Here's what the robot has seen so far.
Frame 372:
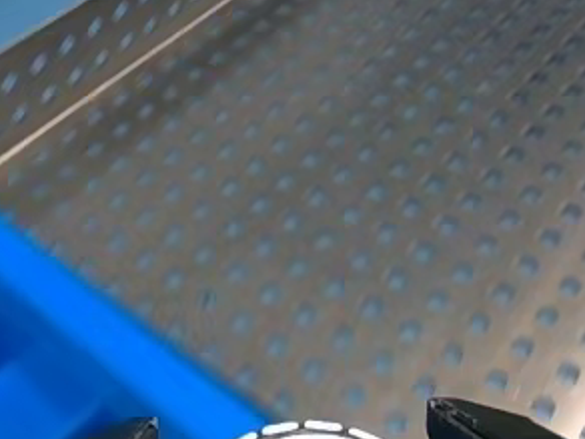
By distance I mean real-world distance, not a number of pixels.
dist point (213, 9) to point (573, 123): 18.7cm.
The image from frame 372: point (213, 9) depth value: 42.4cm.
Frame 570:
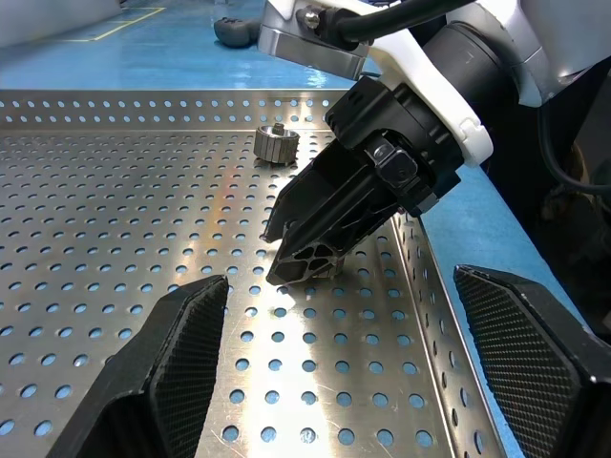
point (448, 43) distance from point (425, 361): 14.4cm.
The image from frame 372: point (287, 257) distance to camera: 30.6cm.
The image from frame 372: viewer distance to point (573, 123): 36.0cm.
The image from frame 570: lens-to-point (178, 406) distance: 6.9cm.
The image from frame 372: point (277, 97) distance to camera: 37.3cm.
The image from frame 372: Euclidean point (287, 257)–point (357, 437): 21.3cm.
